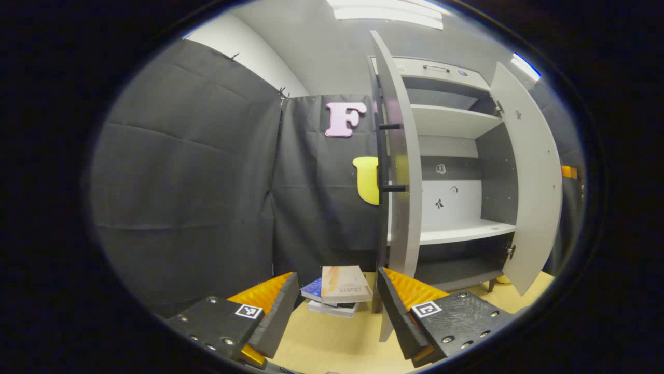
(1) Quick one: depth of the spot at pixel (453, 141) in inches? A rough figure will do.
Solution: 25 in
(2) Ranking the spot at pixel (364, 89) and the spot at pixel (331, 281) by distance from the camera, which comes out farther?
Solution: the spot at pixel (364, 89)
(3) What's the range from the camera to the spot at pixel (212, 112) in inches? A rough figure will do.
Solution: 24 in
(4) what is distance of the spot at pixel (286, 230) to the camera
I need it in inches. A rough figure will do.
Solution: 40 in
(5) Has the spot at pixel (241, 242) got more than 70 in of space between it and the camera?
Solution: nope
